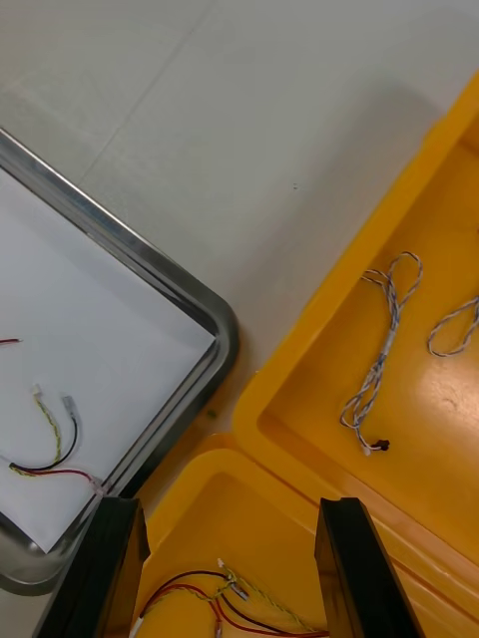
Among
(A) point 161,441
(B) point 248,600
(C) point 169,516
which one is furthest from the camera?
(B) point 248,600

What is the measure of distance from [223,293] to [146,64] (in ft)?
0.637

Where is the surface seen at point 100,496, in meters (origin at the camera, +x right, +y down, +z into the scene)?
(-0.099, 0.135, 0.296)

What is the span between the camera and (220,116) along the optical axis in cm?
31.2

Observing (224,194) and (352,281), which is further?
(224,194)

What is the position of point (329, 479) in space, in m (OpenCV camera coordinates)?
(0.064, 0.105, 0.255)

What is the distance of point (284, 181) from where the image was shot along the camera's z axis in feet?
1.025

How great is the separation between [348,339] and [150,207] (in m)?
0.187

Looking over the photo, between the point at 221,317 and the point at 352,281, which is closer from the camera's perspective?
the point at 352,281

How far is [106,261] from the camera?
1.004 ft

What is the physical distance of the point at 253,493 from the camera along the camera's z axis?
0.306 metres

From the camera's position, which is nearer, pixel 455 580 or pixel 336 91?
pixel 455 580

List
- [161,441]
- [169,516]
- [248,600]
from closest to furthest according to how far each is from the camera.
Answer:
1. [169,516]
2. [161,441]
3. [248,600]

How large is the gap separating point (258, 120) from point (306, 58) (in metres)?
0.064

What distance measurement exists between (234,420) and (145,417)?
0.093 metres

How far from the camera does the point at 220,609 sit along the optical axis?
301 mm

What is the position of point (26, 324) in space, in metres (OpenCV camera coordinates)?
(-0.158, 0.004, 0.304)

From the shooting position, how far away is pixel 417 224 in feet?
1.023

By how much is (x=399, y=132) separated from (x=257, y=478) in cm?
28.7

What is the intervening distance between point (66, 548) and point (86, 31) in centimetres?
40.5

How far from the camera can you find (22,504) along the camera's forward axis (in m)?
0.302

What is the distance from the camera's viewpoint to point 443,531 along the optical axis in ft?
1.009

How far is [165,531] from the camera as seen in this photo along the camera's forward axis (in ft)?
0.794
